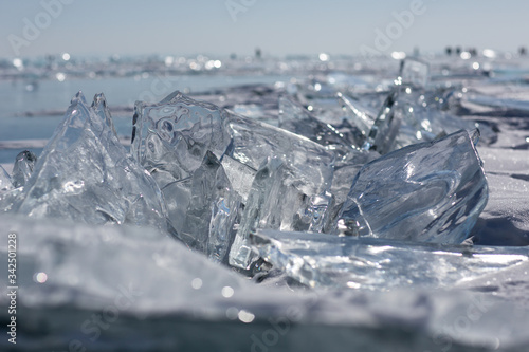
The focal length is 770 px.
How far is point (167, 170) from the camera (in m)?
1.453
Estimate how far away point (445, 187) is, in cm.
128.3
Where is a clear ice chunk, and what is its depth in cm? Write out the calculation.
Pixel: (234, 149)
Opposite edges: (132, 143), (329, 187)
Size in the image = √((329 − 132)² + (187 − 143)²) = 202 px
Physical size ≈ 38.0 cm
Distance from the camera = focal length × physical size ÷ size in the image = 770 × 38.0 ÷ 202 = 144.9 cm
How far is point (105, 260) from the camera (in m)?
0.908
